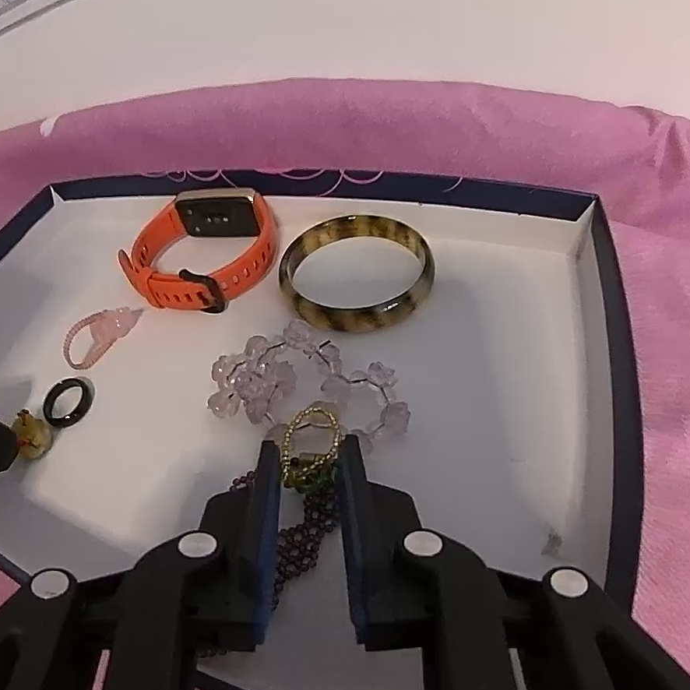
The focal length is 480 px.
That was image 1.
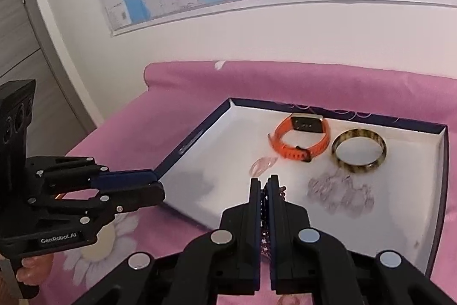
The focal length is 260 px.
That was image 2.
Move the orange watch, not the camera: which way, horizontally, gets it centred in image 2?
left

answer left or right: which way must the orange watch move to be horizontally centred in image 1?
right

